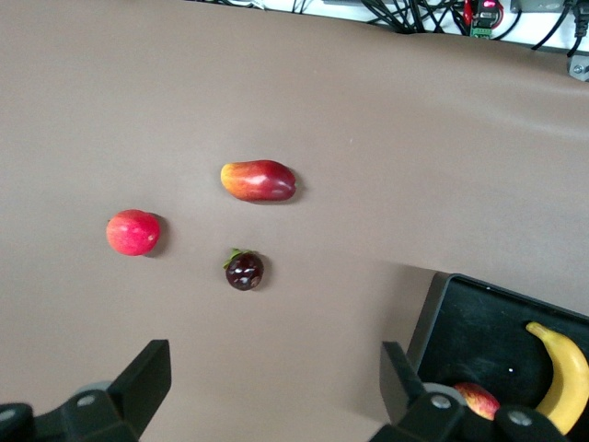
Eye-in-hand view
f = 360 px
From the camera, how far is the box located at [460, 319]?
Approximately 54.4 cm.
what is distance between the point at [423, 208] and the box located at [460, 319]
About 17.8 cm apart.
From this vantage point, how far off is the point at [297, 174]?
I'd estimate 58.1 cm.
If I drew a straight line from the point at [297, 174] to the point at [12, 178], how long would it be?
The distance is about 53.9 cm.
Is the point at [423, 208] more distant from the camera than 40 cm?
Yes
